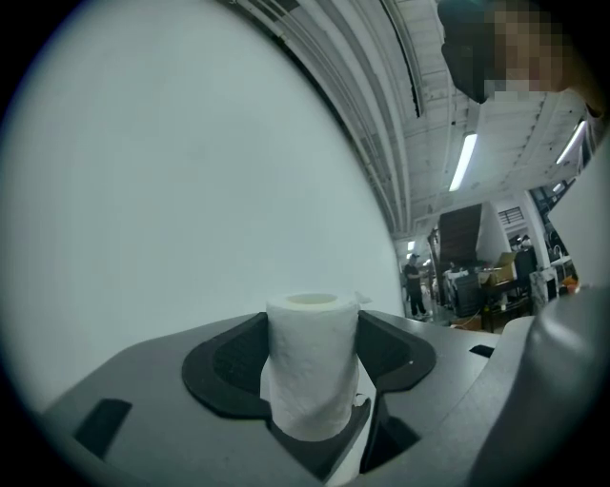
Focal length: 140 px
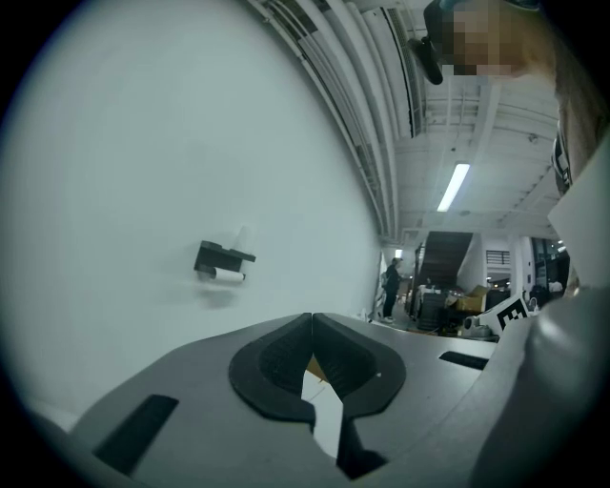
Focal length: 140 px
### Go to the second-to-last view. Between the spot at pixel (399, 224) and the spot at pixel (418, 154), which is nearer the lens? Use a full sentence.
Of the spot at pixel (418, 154) and the spot at pixel (399, 224), the lower depth value goes to the spot at pixel (418, 154).

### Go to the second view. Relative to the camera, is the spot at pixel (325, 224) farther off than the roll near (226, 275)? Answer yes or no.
yes

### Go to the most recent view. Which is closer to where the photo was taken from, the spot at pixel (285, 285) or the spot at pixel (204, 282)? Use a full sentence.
Comparing the spot at pixel (285, 285) and the spot at pixel (204, 282), the smaller distance from the camera belongs to the spot at pixel (204, 282).

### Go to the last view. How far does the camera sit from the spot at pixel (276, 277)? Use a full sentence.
The spot at pixel (276, 277) has a depth from the camera of 714 mm.

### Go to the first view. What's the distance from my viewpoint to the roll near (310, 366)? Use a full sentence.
The distance between the camera and the roll near (310, 366) comes out to 69 mm.

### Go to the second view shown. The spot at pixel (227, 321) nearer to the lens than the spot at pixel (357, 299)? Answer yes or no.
yes

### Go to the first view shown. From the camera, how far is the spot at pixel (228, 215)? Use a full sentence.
From where the picture was taken, the spot at pixel (228, 215) is about 134 mm away.

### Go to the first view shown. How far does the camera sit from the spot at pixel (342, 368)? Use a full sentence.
The distance between the lens and the spot at pixel (342, 368) is 73 mm.

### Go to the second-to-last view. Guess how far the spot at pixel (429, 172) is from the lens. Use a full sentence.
From where the picture was taken, the spot at pixel (429, 172) is about 1799 mm away.

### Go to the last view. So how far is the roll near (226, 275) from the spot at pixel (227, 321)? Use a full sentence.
The spot at pixel (227, 321) lies at a distance from the roll near (226, 275) of about 245 mm.

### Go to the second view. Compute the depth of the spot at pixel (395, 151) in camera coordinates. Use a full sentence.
Seen from the camera, the spot at pixel (395, 151) lies at a depth of 1588 mm.

